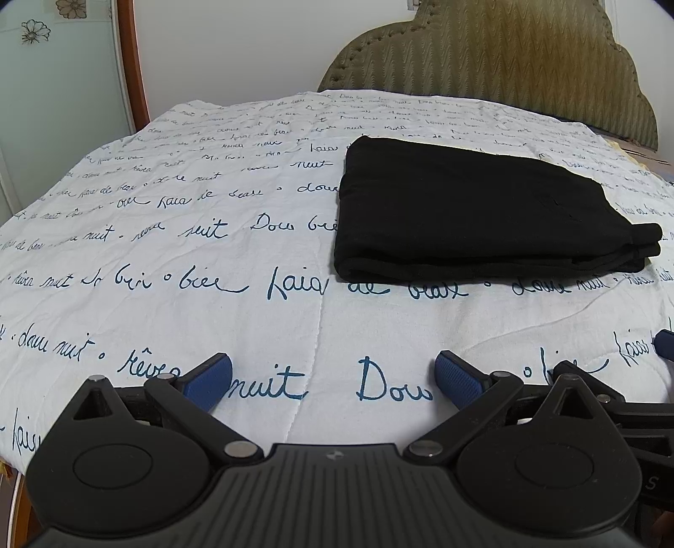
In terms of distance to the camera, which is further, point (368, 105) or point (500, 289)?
point (368, 105)

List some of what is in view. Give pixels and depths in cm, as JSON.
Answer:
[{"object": "white bedspread", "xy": [169, 236], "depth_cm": 23.3}, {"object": "padded olive headboard", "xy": [506, 63], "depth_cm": 94.4}]

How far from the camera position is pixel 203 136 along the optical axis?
0.518 metres

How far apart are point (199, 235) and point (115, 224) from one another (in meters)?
0.121

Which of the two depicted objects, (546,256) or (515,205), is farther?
(515,205)

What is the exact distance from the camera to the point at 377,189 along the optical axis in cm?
23.8

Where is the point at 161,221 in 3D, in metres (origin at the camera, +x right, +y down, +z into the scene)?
(-0.159, -0.054, 0.255)

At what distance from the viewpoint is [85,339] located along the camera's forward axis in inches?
5.85

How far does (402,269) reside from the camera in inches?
7.04

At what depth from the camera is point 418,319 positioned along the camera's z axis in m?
0.164

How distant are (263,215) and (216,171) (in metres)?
0.153

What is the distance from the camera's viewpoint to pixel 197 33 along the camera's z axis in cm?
87.0

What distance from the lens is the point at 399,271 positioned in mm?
179

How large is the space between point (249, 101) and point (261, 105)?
50.3cm

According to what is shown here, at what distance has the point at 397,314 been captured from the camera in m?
0.167

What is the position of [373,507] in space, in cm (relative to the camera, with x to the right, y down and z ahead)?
(0.7, 3.9, 4.4)

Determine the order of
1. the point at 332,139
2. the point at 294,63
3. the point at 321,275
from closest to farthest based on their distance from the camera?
1. the point at 321,275
2. the point at 332,139
3. the point at 294,63

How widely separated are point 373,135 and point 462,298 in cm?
35.2
